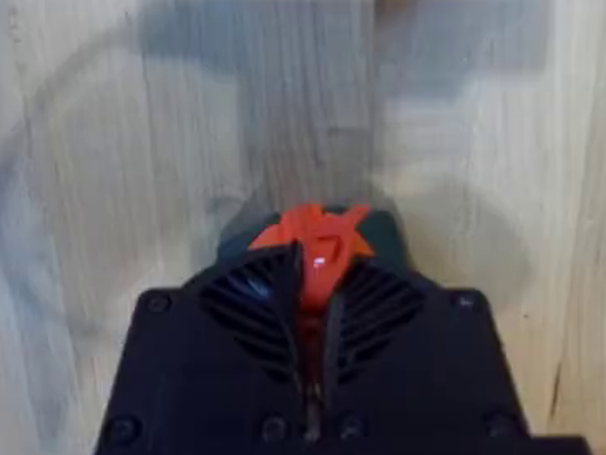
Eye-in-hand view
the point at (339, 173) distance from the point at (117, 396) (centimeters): 14.2
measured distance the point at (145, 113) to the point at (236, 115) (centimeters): 3.7
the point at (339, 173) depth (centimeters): 25.6
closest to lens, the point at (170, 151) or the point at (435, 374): point at (435, 374)
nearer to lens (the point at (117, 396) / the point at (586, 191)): point at (117, 396)
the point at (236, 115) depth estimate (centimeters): 24.7
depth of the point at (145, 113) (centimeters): 24.5
